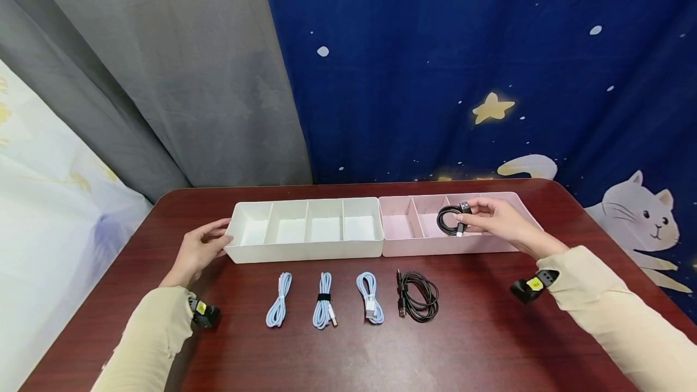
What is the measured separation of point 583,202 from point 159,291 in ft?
2.74

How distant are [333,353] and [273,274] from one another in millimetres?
179

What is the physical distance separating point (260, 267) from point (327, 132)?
1.053 feet

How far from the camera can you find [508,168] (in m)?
0.63

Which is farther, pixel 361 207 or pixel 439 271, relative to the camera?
pixel 361 207

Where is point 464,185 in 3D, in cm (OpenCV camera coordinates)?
(27.9, -2.6, 65.4)

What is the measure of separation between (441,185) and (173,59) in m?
0.61

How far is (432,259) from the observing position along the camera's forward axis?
500mm

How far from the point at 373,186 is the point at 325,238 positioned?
0.21 m

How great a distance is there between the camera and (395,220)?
56.7 cm

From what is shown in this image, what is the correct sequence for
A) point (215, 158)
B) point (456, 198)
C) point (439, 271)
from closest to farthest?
point (439, 271), point (456, 198), point (215, 158)

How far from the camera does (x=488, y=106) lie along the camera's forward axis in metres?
0.51

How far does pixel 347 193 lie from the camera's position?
0.63 m

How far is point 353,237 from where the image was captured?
53.3 centimetres

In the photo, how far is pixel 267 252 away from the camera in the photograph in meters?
0.47

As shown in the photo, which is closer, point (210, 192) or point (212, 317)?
point (212, 317)

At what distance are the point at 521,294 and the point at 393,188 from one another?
37.2 cm

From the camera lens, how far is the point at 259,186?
666 millimetres

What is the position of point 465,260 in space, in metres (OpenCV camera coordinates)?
(0.214, 0.139, 0.496)

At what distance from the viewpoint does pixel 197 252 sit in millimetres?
399

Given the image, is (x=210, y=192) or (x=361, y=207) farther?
(x=210, y=192)

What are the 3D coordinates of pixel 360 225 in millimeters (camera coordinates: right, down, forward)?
(13, 73, 558)

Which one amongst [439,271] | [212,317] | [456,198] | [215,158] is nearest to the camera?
[212,317]
